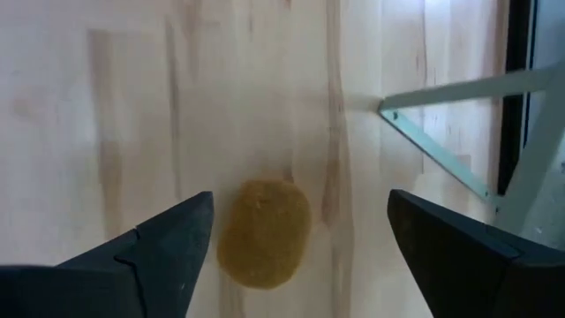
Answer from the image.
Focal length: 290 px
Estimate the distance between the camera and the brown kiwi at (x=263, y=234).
The brown kiwi at (x=263, y=234) sits about 0.178 m away.
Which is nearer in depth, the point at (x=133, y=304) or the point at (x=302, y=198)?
The point at (x=133, y=304), it seems.
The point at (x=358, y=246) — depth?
Somewhere near 0.260 m.
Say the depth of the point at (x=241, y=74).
It's 0.203 m away.
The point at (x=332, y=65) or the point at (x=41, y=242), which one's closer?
The point at (x=41, y=242), it seems.
